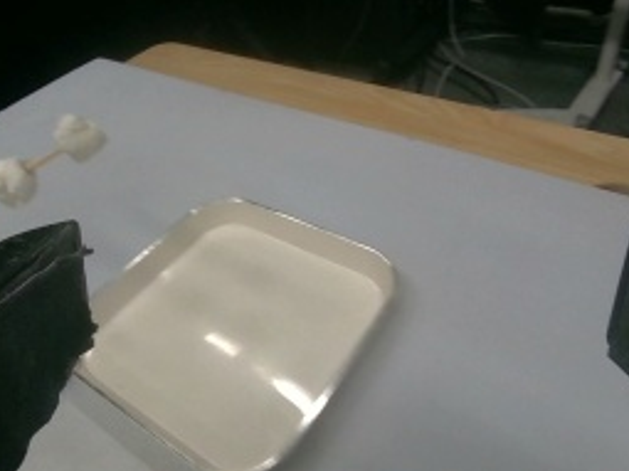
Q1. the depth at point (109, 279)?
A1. 0.343 m

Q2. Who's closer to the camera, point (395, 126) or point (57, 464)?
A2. point (57, 464)

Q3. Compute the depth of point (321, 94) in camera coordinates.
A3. 0.529 m

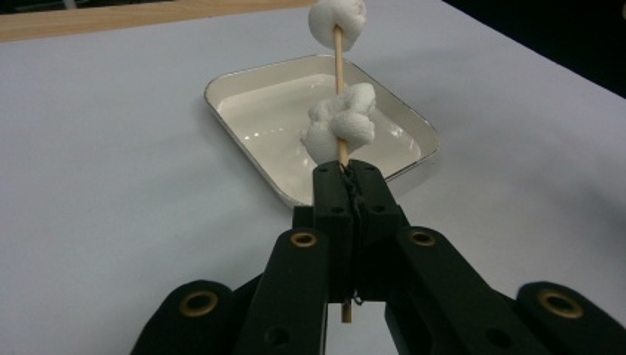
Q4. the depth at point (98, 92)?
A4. 0.251 m

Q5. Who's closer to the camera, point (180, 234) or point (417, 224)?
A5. point (180, 234)

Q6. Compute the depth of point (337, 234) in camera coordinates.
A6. 0.079 m

